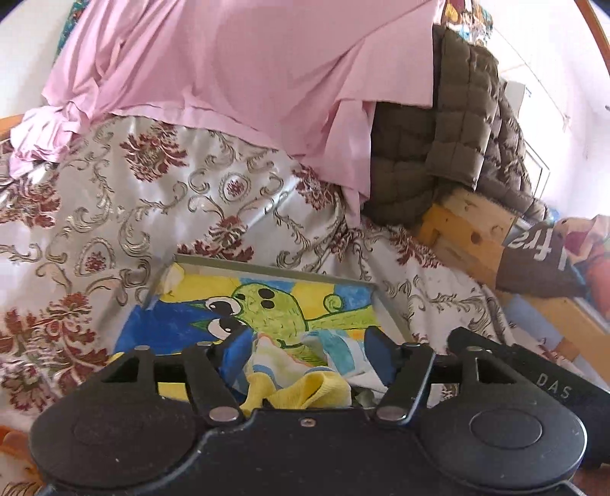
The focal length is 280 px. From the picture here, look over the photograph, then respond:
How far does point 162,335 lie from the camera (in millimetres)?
301

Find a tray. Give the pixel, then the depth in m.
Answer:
(385, 305), 0.460 m

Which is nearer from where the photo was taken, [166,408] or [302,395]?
[166,408]

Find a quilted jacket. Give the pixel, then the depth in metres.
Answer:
(458, 126), 0.550 metres

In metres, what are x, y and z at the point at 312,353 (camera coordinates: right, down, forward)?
(0.005, 0.108, 0.334)

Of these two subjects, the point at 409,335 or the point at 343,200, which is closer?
the point at 409,335

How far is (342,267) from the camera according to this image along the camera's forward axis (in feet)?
1.92

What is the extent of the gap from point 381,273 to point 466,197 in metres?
0.30

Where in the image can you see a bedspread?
[114,214]

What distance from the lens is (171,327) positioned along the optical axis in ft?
1.06

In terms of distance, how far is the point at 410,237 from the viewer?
1.955 ft

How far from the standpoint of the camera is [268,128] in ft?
2.73

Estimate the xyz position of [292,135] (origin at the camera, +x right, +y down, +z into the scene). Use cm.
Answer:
(-5.1, -41.6, 86.2)

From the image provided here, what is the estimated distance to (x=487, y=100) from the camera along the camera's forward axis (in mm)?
517

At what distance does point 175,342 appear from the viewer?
1.000 feet

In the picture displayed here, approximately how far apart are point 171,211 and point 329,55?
0.77 metres

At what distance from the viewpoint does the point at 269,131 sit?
833 mm

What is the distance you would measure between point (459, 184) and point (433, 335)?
0.42m

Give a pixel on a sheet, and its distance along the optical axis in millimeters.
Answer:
(229,69), 719 millimeters

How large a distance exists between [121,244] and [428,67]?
80.7 centimetres
